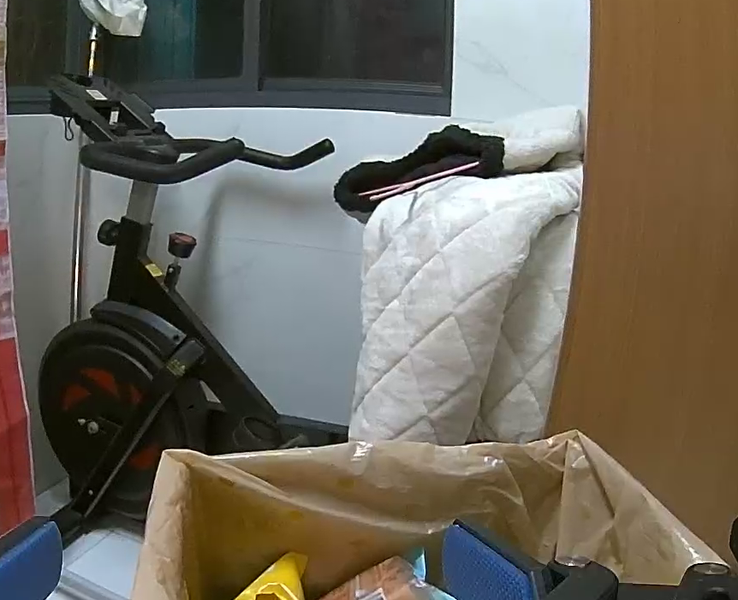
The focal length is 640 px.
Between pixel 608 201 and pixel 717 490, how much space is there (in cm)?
35.4

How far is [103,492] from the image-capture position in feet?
4.432

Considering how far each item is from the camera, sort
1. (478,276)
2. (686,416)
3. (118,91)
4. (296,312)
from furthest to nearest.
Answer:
(296,312) → (118,91) → (478,276) → (686,416)

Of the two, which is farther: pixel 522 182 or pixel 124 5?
pixel 124 5

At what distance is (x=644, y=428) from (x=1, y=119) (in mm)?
1055

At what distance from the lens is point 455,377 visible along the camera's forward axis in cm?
85.1

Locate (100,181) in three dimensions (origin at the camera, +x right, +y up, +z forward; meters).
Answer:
(-0.702, 0.330, 1.598)

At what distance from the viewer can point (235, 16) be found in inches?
60.57

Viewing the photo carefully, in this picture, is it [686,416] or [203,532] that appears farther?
[686,416]

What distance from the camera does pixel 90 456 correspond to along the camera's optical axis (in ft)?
4.453

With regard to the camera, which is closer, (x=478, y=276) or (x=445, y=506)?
(x=445, y=506)

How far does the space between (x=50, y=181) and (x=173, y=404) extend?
707 mm

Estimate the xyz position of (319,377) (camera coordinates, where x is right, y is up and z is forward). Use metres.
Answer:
(-0.113, -0.179, 1.481)

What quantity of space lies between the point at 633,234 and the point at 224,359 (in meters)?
0.840

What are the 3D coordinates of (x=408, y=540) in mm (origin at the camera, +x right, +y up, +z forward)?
(32, -172, 443)

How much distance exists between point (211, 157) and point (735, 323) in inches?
28.87

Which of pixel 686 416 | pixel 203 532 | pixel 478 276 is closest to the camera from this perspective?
pixel 203 532

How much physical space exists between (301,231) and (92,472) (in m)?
0.740

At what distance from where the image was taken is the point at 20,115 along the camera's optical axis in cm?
134.9

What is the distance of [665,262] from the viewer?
633mm

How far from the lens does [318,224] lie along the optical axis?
141.6 centimetres

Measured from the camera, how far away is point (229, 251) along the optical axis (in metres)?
1.513

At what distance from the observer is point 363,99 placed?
1.411m
